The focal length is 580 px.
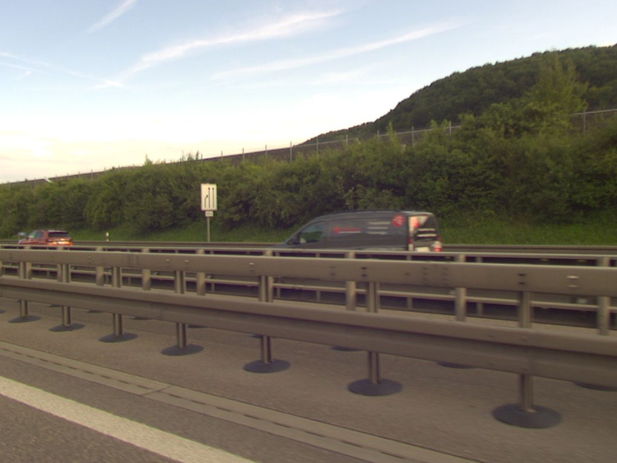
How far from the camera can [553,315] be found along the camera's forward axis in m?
5.75

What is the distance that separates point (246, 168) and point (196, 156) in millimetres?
8378

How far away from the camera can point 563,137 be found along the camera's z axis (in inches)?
1189

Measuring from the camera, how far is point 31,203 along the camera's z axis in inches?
2267

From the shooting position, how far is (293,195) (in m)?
37.9

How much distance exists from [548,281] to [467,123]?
3051 centimetres

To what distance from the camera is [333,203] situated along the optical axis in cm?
3327

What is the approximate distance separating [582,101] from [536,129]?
12.7 ft

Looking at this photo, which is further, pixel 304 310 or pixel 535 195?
pixel 535 195

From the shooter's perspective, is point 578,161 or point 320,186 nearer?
point 578,161

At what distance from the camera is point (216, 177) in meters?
43.3

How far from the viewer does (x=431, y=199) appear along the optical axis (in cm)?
3091

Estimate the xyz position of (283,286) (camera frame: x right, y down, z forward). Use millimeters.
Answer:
(-325, 695, 7632)

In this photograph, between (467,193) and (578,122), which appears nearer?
(467,193)

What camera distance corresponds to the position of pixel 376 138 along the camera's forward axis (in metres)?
35.5

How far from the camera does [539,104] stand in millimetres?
31224

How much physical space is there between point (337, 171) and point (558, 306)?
2790 cm

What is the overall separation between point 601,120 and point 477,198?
32.7 feet

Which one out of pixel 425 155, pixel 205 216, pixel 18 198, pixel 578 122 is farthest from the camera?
pixel 18 198

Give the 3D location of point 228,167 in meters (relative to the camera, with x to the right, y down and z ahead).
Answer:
(-6.22, -4.85, 44.77)

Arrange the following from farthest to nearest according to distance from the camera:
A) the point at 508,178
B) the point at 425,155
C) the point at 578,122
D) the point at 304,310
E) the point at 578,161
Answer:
the point at 578,122
the point at 425,155
the point at 508,178
the point at 578,161
the point at 304,310

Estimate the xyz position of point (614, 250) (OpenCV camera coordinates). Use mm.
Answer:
(2748, 162, 5396)

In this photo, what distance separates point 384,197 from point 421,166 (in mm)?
2520
